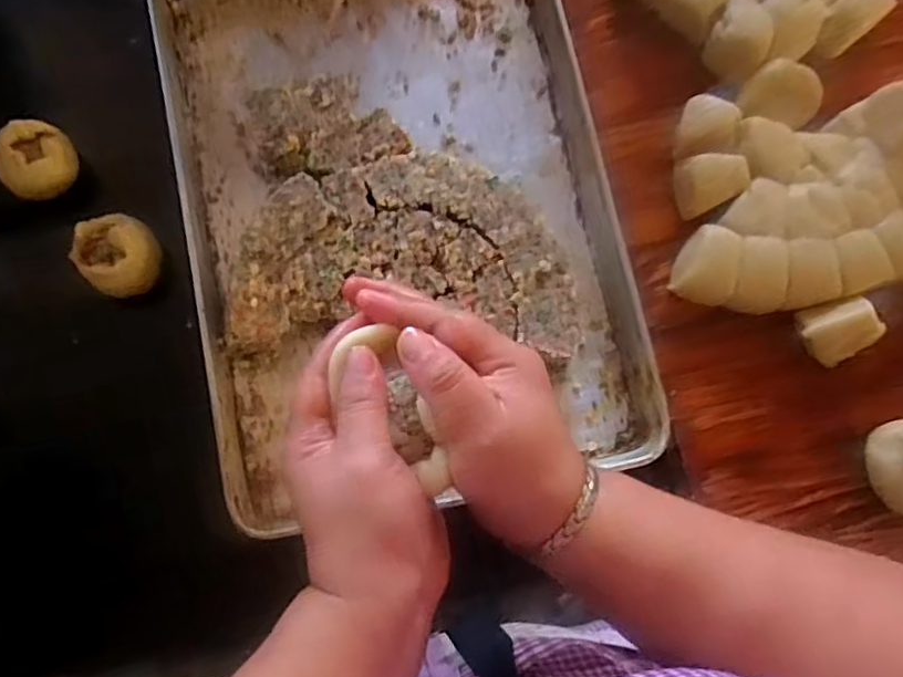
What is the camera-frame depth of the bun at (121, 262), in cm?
64.7
